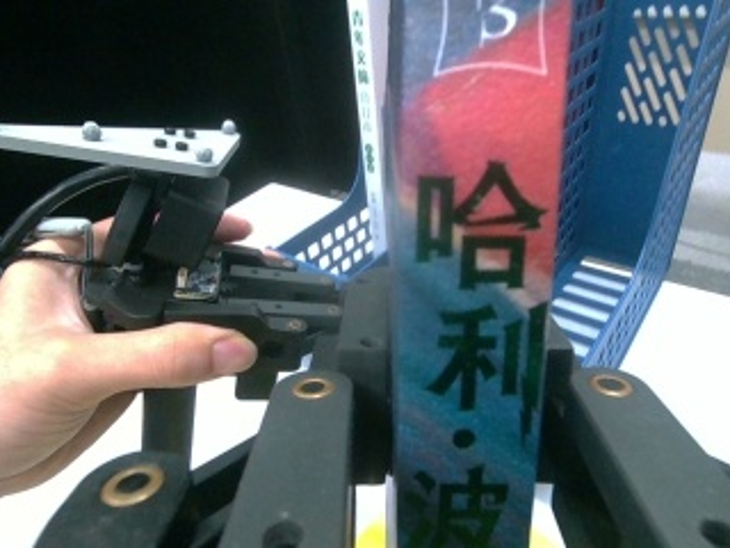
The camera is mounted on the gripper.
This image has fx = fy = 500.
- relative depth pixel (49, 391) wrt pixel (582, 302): -27 centimeters
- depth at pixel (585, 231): 49 centimeters
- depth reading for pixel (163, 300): 18 centimeters
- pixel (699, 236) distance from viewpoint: 158 centimeters
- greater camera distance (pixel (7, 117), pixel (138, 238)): pixel (7, 117)
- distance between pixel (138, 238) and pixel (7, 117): 120 centimeters
